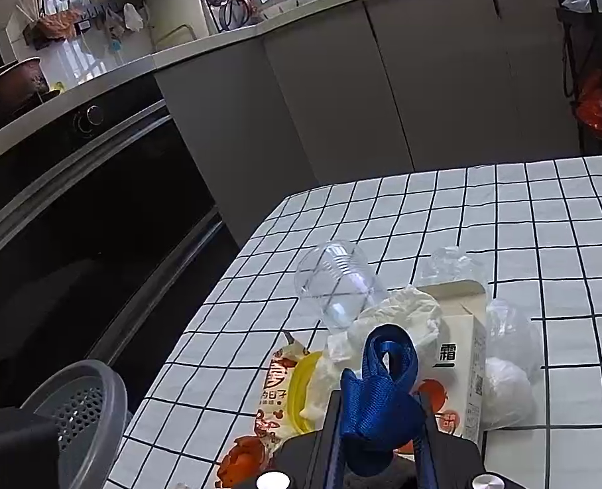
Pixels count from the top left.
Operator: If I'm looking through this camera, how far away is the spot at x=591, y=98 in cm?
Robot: 71.1 centimeters
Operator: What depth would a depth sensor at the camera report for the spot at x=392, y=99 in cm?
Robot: 117.1 centimeters
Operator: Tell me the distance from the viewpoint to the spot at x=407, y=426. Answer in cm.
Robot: 9.7 centimeters
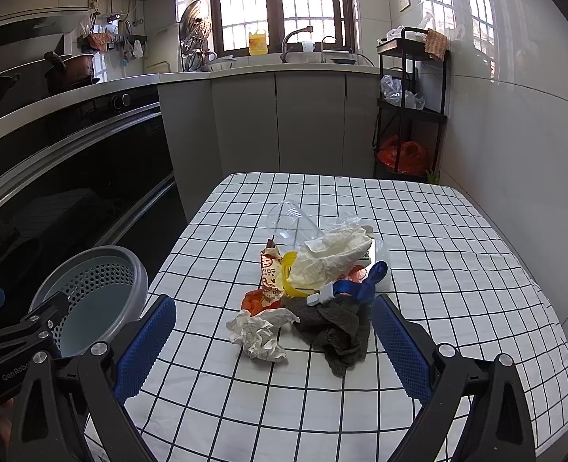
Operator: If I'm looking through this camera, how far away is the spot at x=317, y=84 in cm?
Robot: 106.1 centimeters
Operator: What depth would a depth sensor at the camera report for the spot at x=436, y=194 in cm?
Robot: 54.9 centimeters
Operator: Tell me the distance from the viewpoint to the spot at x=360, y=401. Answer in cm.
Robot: 19.3 centimeters
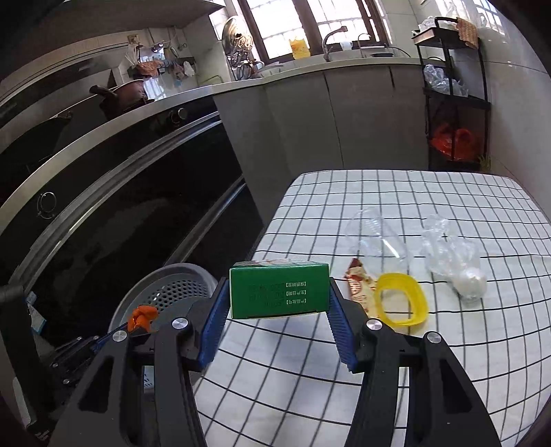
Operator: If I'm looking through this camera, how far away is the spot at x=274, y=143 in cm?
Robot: 113.0 centimeters
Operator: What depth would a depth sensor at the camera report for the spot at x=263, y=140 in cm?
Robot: 102.8 centimeters
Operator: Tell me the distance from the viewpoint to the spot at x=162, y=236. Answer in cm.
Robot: 53.2 centimeters
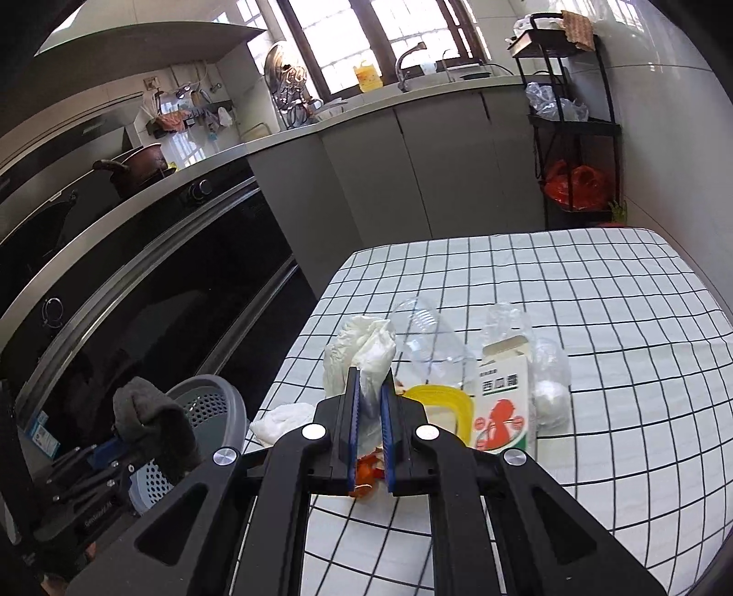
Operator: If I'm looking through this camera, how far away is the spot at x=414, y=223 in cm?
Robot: 123.8 centimeters
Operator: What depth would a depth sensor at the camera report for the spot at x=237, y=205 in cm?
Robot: 68.8 centimeters
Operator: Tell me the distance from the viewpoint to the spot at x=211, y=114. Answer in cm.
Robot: 102.5 centimeters
